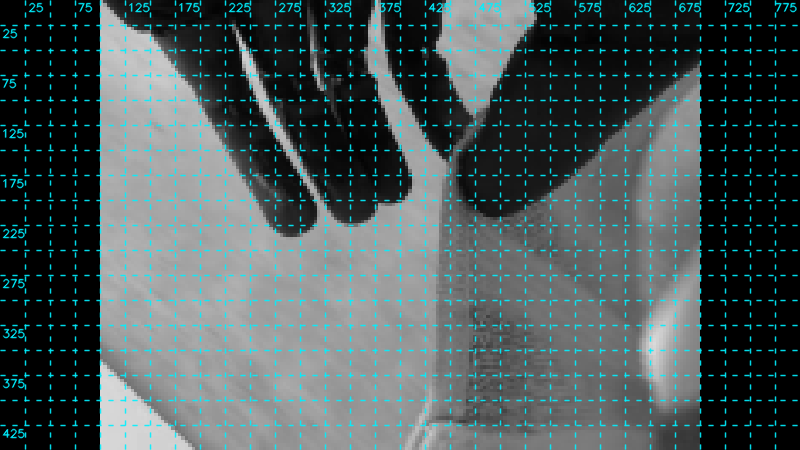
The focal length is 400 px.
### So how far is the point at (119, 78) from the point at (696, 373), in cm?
~86.1 centimetres

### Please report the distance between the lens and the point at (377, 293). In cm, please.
~55.0 centimetres

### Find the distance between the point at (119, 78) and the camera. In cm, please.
~61.7 centimetres

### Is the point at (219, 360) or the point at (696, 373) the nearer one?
the point at (696, 373)

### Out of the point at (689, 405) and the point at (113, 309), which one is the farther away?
the point at (113, 309)

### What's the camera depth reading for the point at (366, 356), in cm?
~53.5 centimetres

